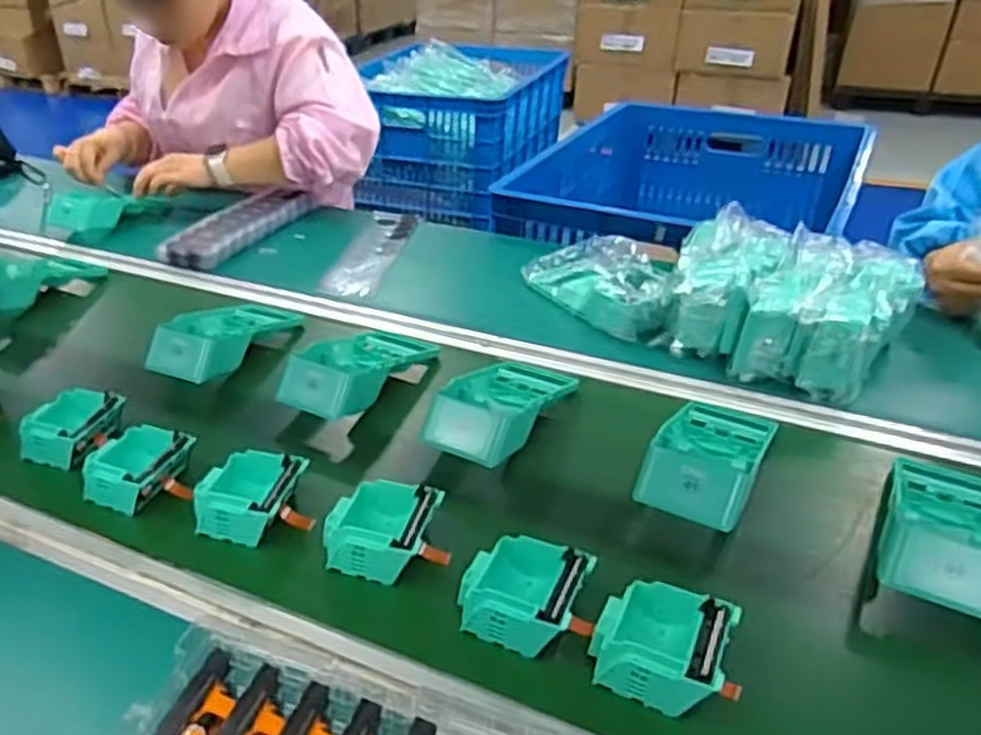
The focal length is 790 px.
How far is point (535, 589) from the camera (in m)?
0.531
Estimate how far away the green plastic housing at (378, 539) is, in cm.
60.9
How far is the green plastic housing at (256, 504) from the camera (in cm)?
64.5
